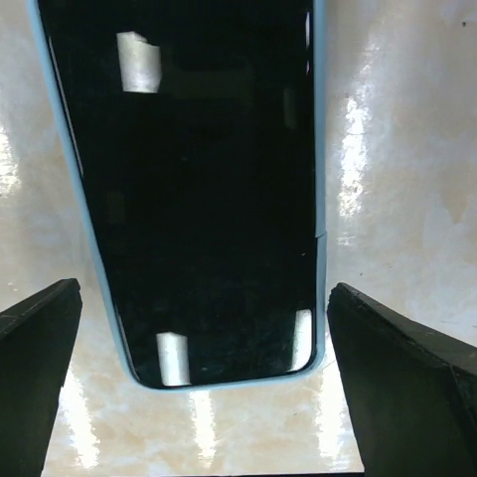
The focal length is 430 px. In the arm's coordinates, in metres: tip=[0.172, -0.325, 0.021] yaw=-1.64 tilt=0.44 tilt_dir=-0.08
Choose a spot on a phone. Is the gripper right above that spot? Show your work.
Phone: at (185, 79)
Where the gripper would land: (199, 294)
Error right in the picture ≈ -0.004 m
Error up in the picture ≈ 0.071 m
Picture right, in the arm's axes = (cos(yaw), sin(yaw)) = (cos(-1.64), sin(-1.64)) = (-0.069, -0.998)
Picture up, in the arm's axes = (-sin(yaw), cos(yaw)) = (0.998, -0.069)
Move = error right * picture right + error up * picture up = -0.004 * (-0.069, -0.998) + 0.071 * (0.998, -0.069) = (0.071, -0.001) m
Goal = tip + move = (0.172, -0.325) + (0.071, -0.001) = (0.243, -0.326) m
Distance to move = sqrt(0.071^2 + (-0.001)^2) = 0.071 m
Lined up (within 0.02 m)? 0.071 >= 0.02, so no
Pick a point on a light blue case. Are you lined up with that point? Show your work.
Light blue case: at (320, 59)
Where the gripper would land: (199, 294)
Error right in the picture ≈ 0.035 m
Error up in the picture ≈ 0.076 m
Picture right, in the arm's axes = (cos(yaw), sin(yaw)) = (cos(-1.64), sin(-1.64)) = (-0.069, -0.998)
Picture up, in the arm's axes = (-sin(yaw), cos(yaw)) = (0.998, -0.069)
Move = error right * picture right + error up * picture up = 0.035 * (-0.069, -0.998) + 0.076 * (0.998, -0.069) = (0.073, -0.040) m
Goal = tip + move = (0.172, -0.325) + (0.073, -0.040) = (0.245, -0.365) m
Distance to move = sqrt(0.073^2 + (-0.040)^2) = 0.083 m
Lined up (within 0.02 m)? 0.083 >= 0.02, so no
